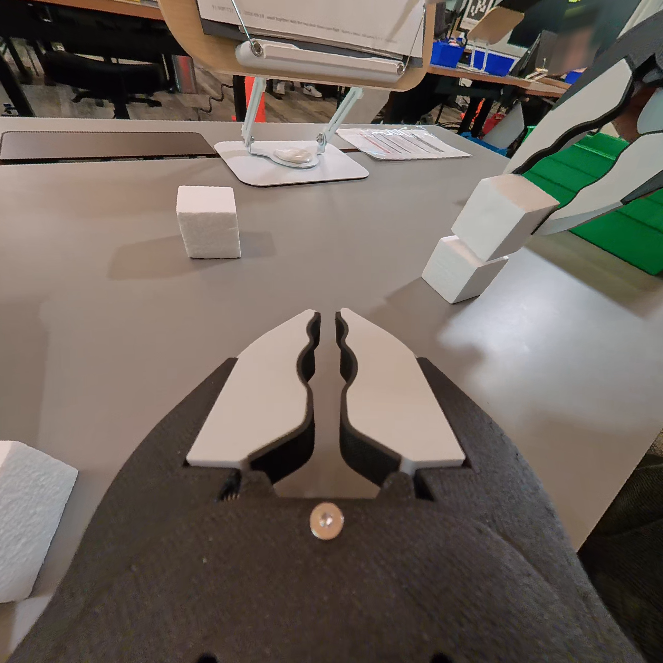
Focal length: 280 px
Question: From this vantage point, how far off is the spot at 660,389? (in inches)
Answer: 9.9 inches

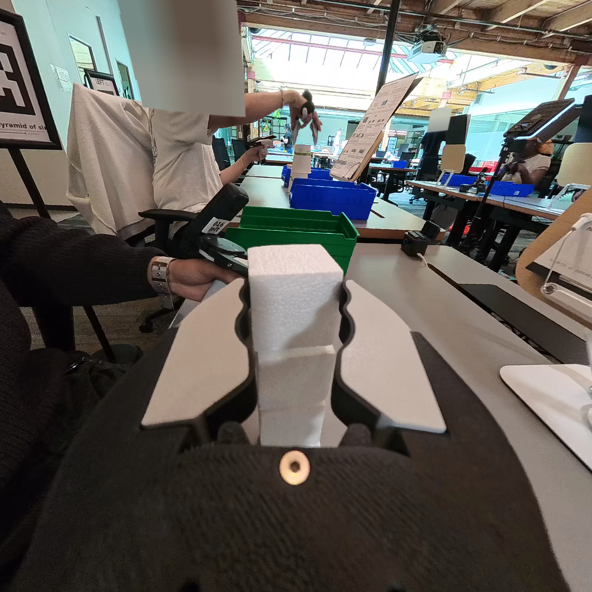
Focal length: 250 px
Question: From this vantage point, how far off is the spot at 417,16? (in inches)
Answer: 183.0 inches

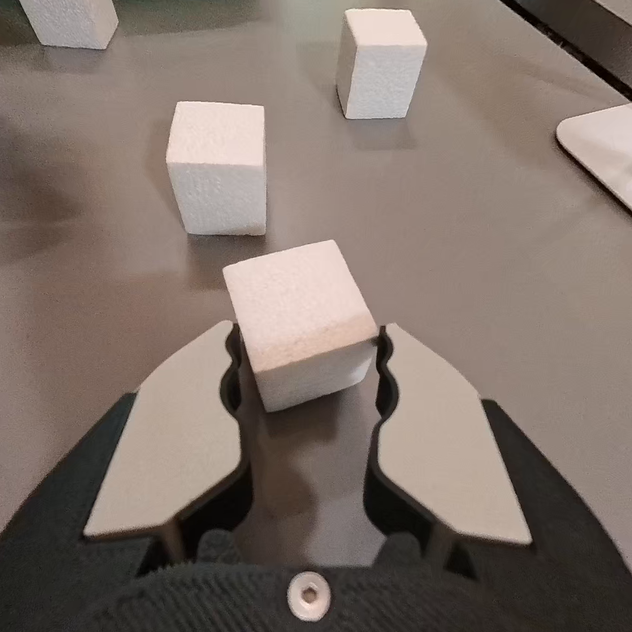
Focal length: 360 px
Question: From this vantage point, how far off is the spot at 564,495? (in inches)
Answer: 2.7 inches

